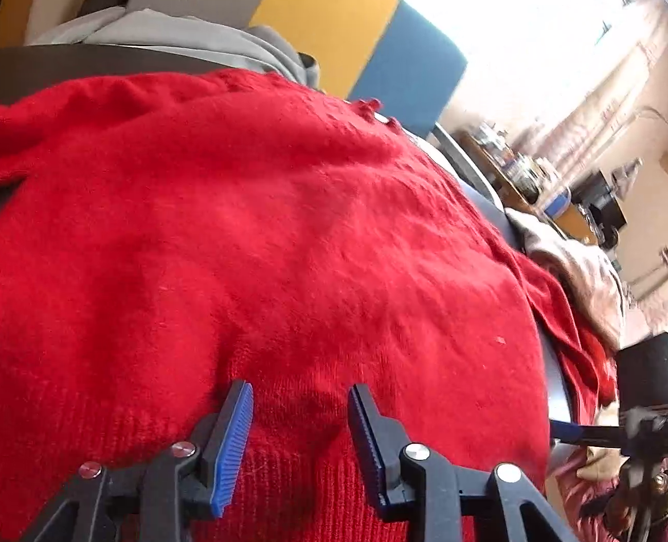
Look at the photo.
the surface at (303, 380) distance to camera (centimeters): 13.3
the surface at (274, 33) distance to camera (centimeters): 69.4
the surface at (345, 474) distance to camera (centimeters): 10.8
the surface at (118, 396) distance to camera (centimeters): 8.9
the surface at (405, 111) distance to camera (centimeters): 103.1
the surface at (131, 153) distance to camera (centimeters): 15.3
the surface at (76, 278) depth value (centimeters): 10.8
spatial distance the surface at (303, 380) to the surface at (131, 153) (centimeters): 16.3
